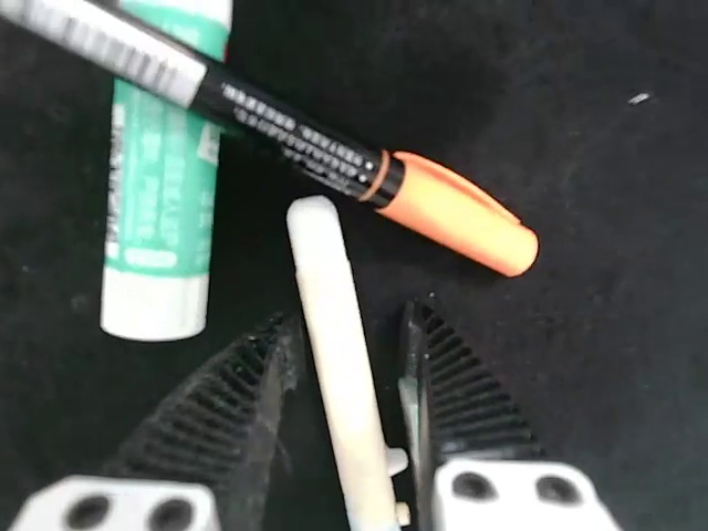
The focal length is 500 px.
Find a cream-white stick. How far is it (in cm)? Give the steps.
Position in the image: (326, 260)
Edge pixels: (316, 371), (368, 360)
Span in pixels = sqrt((368 - 316)^2 + (371 - 360)^2) = 53 px
Real span: about 1.3 cm
Distance = focal length * real span / span in pixels = 500 * 1.3 / 53 = 12.3 cm
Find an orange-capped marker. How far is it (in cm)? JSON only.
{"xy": [333, 145], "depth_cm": 9.8}
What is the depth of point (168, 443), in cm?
8.9
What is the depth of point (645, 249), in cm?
13.7
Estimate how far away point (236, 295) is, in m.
0.123
